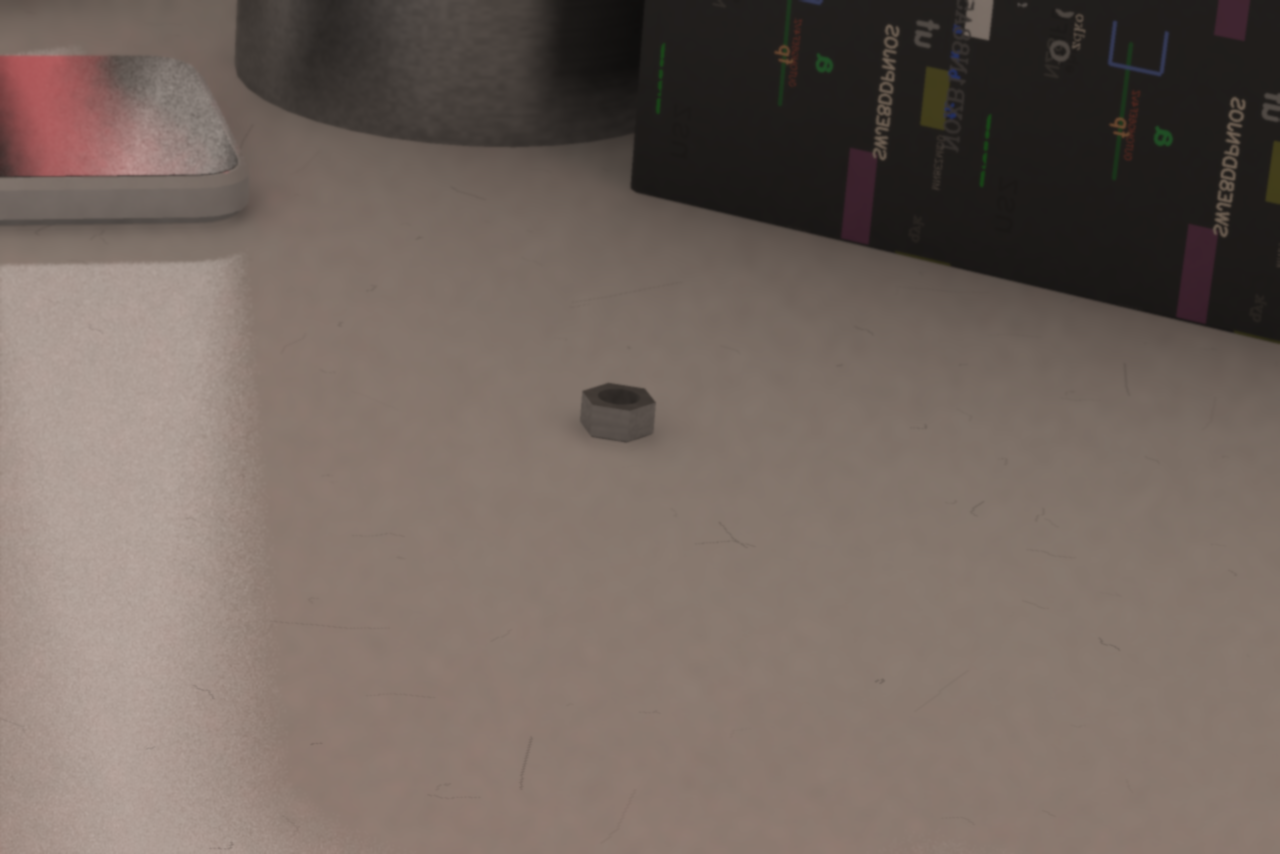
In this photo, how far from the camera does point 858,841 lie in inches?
18.22

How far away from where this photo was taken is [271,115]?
0.703 m

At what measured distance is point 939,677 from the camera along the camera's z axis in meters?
0.506

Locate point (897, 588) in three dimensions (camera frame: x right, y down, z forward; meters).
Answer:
(0.035, 0.022, 0.531)

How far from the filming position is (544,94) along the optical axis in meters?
0.694

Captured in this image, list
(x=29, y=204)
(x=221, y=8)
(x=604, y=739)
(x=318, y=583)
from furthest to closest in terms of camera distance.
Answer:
(x=221, y=8), (x=29, y=204), (x=318, y=583), (x=604, y=739)

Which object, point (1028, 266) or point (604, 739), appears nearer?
point (604, 739)

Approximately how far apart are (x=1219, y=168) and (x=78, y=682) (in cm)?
22.6

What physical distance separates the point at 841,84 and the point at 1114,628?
0.511 ft

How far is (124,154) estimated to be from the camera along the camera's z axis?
25.62 inches

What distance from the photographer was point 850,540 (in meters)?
0.545

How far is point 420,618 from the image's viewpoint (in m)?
0.511

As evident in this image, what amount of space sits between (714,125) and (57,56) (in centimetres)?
12.1

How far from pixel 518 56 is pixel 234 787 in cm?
25.2

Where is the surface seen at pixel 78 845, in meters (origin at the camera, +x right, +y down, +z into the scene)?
(-0.064, 0.047, 0.448)

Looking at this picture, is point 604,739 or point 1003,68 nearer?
point 604,739

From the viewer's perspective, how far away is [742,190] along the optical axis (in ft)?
2.190

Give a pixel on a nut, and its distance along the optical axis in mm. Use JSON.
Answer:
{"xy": [617, 412], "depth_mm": 571}
